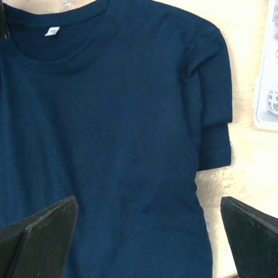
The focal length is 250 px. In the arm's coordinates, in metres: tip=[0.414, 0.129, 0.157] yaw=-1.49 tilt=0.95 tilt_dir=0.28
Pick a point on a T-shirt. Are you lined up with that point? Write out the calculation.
T-shirt: at (77, 116)
Spot straight below the gripper: (181, 197)
Offset right in the picture ≈ -0.133 m
Offset up in the picture ≈ 0.102 m
Picture right, in the arm's axes = (cos(yaw), sin(yaw)) = (cos(-1.49), sin(-1.49)) = (0.081, -0.997)
Picture up, in the arm's axes = (-sin(yaw), cos(yaw)) = (0.997, 0.081)
Move = offset right * picture right + offset up * picture up = -0.133 * (0.081, -0.997) + 0.102 * (0.997, 0.081) = (0.091, 0.141) m
New position = tip + move = (0.414, 0.129) + (0.091, 0.141) = (0.505, 0.270) m
Length of the move = sqrt(0.091^2 + 0.141^2) = 0.168 m
Lined up (within 0.02 m)? 0.168 >= 0.02, so no
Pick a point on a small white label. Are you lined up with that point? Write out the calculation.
Small white label: at (52, 30)
Spot straight below the gripper: (181, 197)
Offset right in the picture ≈ -0.174 m
Offset up in the picture ≈ 0.227 m
Picture right, in the arm's axes = (cos(yaw), sin(yaw)) = (cos(-1.49), sin(-1.49)) = (0.081, -0.997)
Picture up, in the arm's axes = (-sin(yaw), cos(yaw)) = (0.997, 0.081)
Move = offset right * picture right + offset up * picture up = -0.174 * (0.081, -0.997) + 0.227 * (0.997, 0.081) = (0.212, 0.192) m
New position = tip + move = (0.414, 0.129) + (0.212, 0.192) = (0.626, 0.321) m
Length of the move = sqrt(0.212^2 + 0.192^2) = 0.286 m
Lined up (within 0.02 m)? 0.286 >= 0.02, so no
